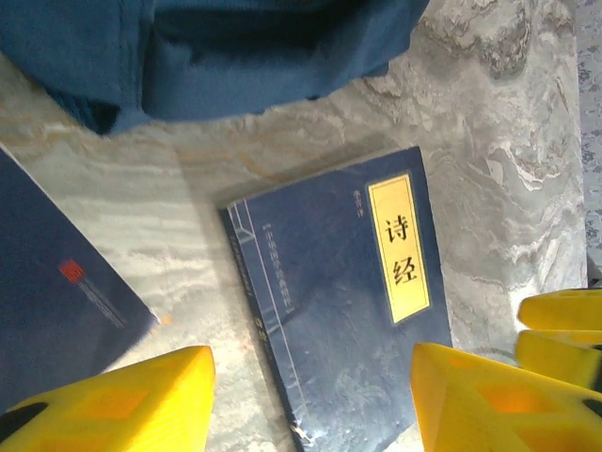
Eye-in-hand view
- Can you estimate how far the spot at pixel 254,126 is from the spot at pixel 362,117, in millimetres?
- About 82 mm.
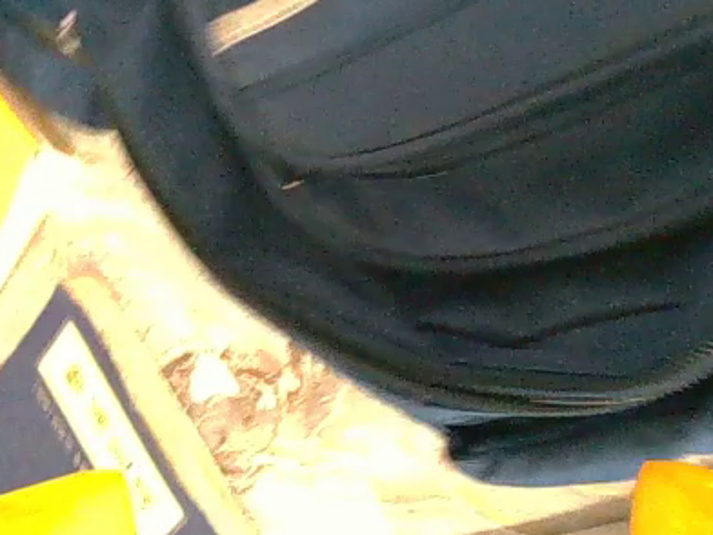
- Can you estimate how far the spot at pixel 333,199 is from the spot at pixel 712,397, in millimetres?
- About 106 mm.
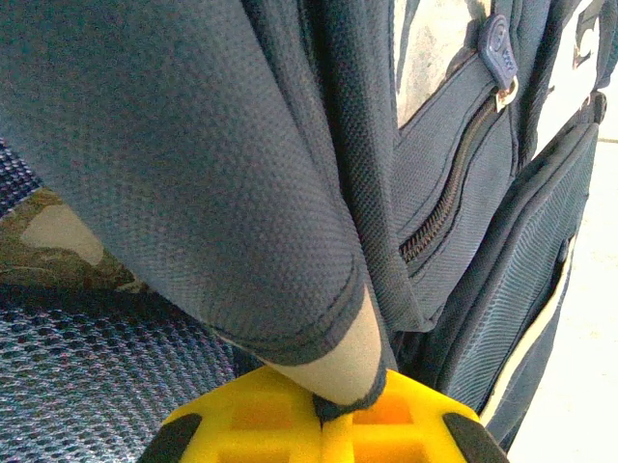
- Can you estimate how far the spot at pixel 36,311 is from the spot at pixel 362,313, in millimetres?
- About 86 mm.
